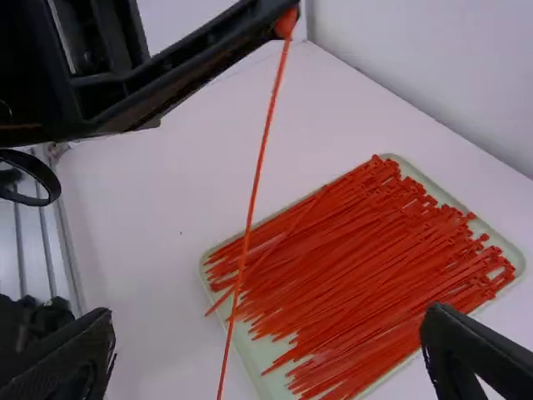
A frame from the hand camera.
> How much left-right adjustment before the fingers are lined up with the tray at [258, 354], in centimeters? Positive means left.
+1.3
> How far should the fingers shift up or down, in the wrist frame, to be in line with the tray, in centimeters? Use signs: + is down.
+26.6
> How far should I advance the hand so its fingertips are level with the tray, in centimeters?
20.7
